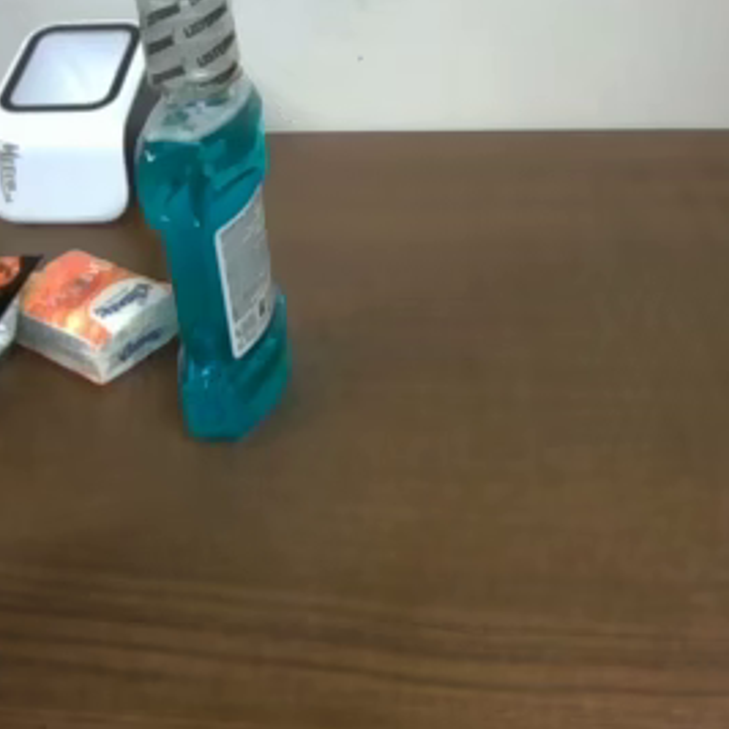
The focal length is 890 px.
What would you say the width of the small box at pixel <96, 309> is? around 6.8 cm
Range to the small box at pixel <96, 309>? around 39.6 cm
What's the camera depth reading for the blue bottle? around 29.7 cm
